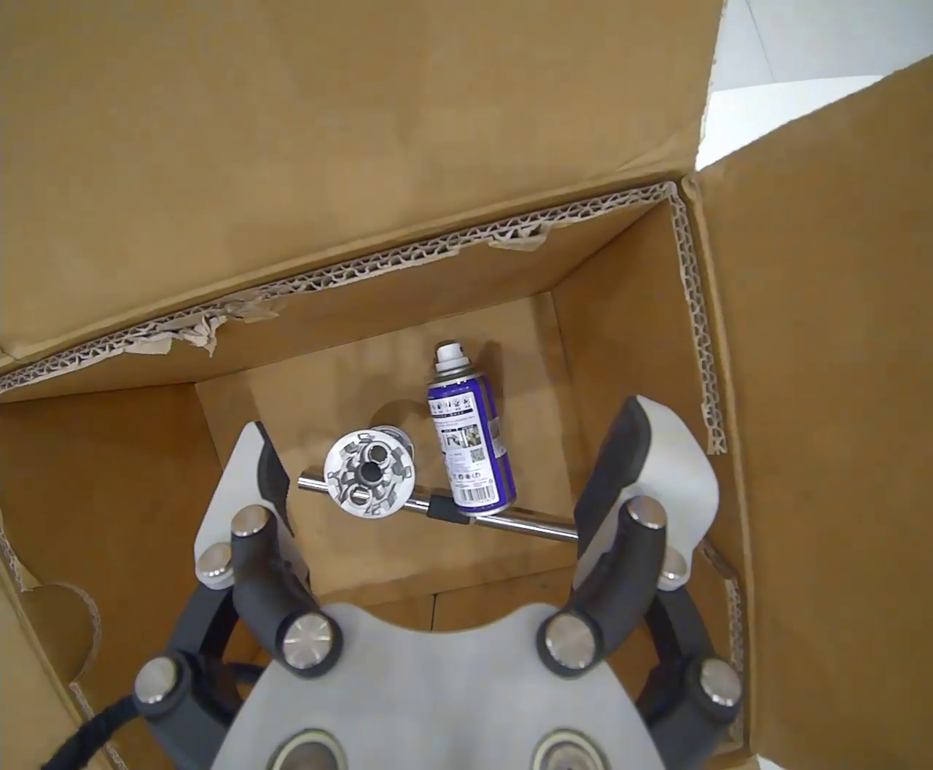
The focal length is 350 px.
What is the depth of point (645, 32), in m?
0.071
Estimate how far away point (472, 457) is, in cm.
22.4
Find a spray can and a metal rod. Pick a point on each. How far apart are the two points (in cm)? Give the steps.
Spray can: at (461, 402), depth ≈ 22.1 cm
Metal rod: at (520, 520), depth ≈ 26.7 cm
Offset in the image plane ≈ 10.1 cm
Depth offset = 26.7 − 22.1 = 4.6 cm
Distance = √(offset in the image plane² + depth offset²) = √(10.1² + 4.6²) = 11.1 cm
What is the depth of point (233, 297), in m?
0.105
